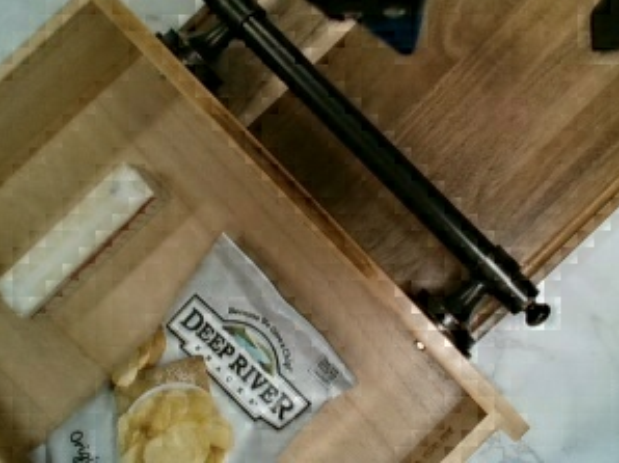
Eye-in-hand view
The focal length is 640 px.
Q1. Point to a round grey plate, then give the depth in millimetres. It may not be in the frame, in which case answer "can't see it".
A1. can't see it

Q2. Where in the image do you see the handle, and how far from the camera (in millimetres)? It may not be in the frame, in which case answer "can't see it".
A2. <366, 146>, 385 mm

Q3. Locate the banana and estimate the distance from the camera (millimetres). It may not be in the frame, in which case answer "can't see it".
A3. can't see it

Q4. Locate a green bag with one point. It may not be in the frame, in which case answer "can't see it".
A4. can't see it

